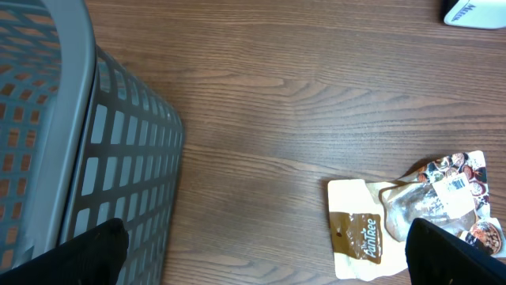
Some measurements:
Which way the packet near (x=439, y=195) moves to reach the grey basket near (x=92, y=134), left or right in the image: left.
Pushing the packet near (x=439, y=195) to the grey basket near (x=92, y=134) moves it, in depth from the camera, closer
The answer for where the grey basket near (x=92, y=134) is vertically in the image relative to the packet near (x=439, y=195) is up.
